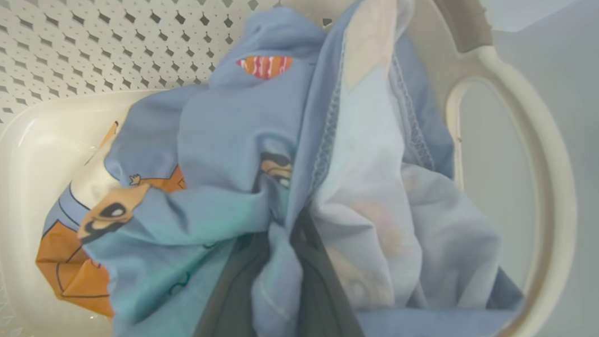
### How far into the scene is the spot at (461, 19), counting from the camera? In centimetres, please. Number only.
9.3

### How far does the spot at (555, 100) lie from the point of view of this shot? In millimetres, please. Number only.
280

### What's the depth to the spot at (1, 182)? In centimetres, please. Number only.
16.9

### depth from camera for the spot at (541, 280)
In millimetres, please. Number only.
86

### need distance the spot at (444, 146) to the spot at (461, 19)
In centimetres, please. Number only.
4.4

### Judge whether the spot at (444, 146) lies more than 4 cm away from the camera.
yep

